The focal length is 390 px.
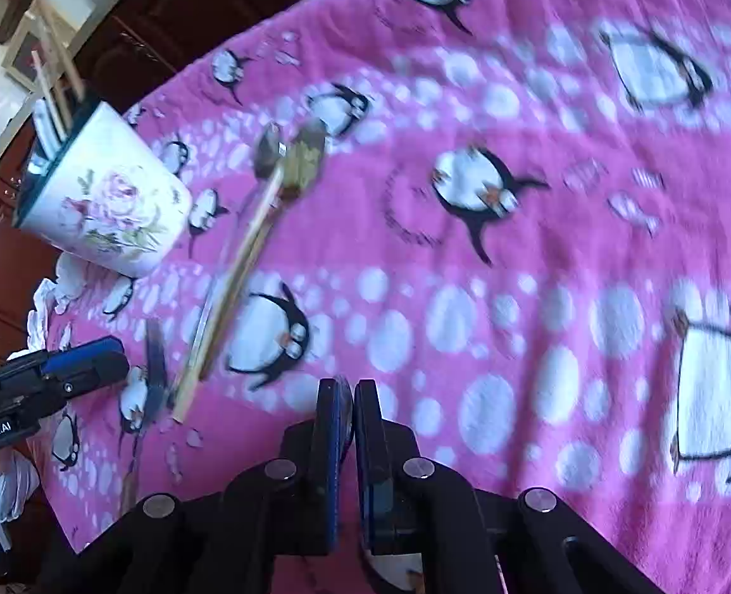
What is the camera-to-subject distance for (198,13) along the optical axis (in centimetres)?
70.1

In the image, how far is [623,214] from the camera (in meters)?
0.114

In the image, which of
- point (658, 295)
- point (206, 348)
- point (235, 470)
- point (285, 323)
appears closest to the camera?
point (658, 295)

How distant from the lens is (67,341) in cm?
30.4

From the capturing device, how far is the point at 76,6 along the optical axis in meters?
0.811

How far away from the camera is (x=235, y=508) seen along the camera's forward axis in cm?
6.6

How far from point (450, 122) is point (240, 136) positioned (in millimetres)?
177

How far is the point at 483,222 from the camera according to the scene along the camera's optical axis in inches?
5.63

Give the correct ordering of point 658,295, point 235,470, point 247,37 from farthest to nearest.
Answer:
point 247,37
point 235,470
point 658,295

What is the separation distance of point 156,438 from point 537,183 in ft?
0.727

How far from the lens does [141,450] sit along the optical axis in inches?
7.21

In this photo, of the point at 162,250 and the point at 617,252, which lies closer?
the point at 617,252

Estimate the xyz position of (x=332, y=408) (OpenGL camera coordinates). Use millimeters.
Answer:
(-9, -31, -106)

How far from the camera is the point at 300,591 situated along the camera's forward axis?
109 millimetres

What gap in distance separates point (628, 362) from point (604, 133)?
0.096 m

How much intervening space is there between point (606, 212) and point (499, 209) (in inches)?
1.66

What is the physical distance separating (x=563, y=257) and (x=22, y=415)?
0.240 metres

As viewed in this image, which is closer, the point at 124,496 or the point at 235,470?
the point at 235,470

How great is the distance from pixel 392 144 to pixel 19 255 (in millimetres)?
1194

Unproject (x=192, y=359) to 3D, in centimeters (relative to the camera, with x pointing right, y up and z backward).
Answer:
(-9.2, -3.4, -19.2)

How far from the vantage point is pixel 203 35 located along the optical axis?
0.765m

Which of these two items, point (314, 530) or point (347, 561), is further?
point (347, 561)

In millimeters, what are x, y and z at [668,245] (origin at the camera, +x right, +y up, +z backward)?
(102, 17, -101)
